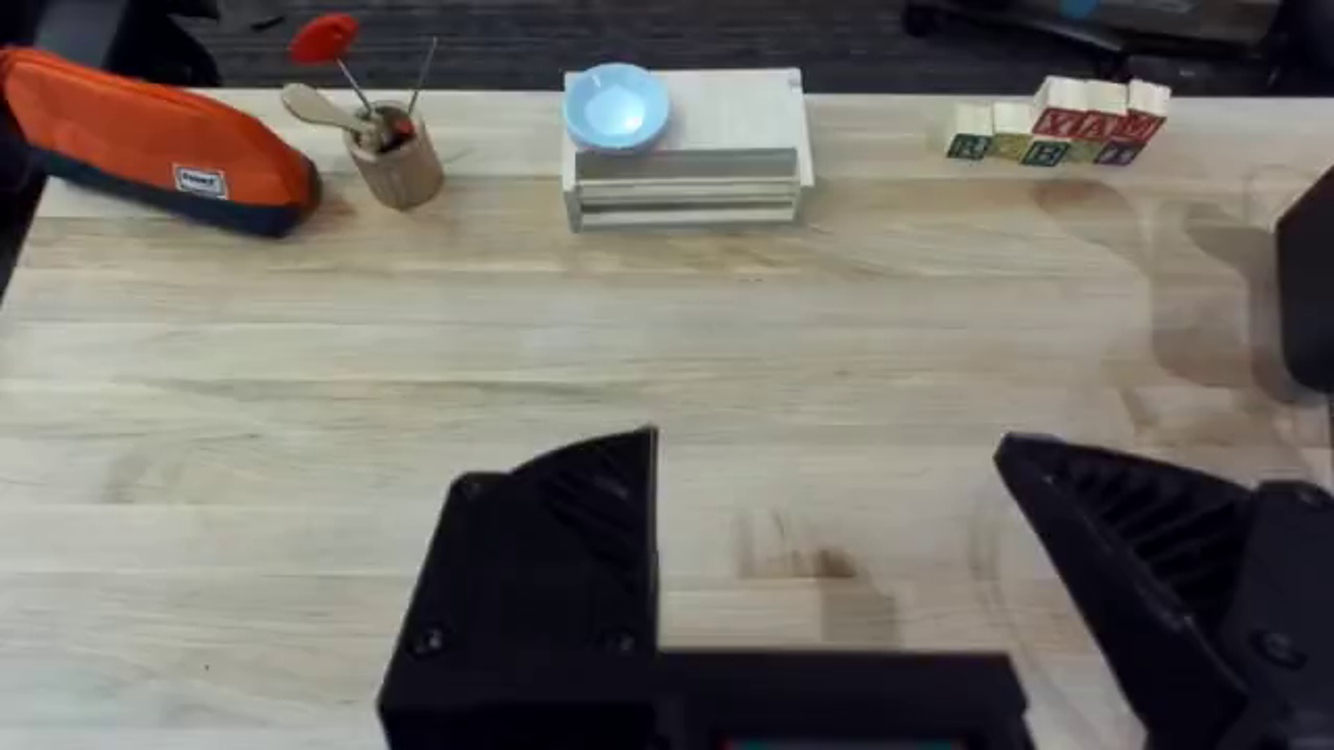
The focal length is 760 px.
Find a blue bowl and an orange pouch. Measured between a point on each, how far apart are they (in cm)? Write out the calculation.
Blue bowl: pixel (620, 105), depth: about 57.0 cm
Orange pouch: pixel (157, 142), depth: about 55.0 cm
Gap across the image: about 33.6 cm
Depth gap = 57.0 - 55.0 = 2.0 cm
Straight-line distance = sqrt(gap across the image^2 + depth gap^2) = sqrt(33.6^2 + 2.0^2) = 33.7 cm
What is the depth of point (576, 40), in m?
1.539
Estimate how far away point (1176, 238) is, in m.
0.601
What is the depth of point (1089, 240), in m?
0.600
